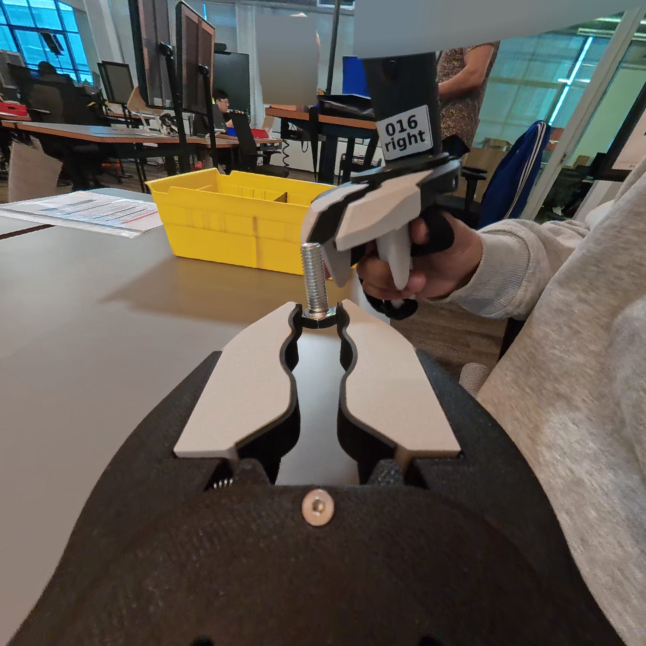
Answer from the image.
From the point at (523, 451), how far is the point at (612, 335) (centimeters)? approx. 10 cm
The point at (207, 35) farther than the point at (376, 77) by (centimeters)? approx. 95 cm
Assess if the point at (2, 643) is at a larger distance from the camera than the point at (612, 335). no
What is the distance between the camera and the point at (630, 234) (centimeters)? approx. 19 cm
